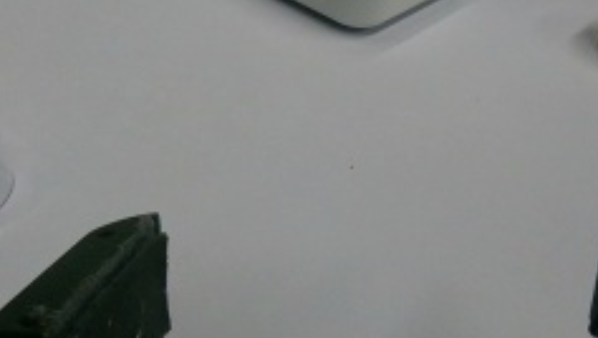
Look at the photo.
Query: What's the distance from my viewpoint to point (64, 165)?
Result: 22.4 cm
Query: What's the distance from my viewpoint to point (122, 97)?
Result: 25.9 cm
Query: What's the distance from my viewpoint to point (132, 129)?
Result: 24.3 cm
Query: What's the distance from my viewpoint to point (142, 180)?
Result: 22.2 cm
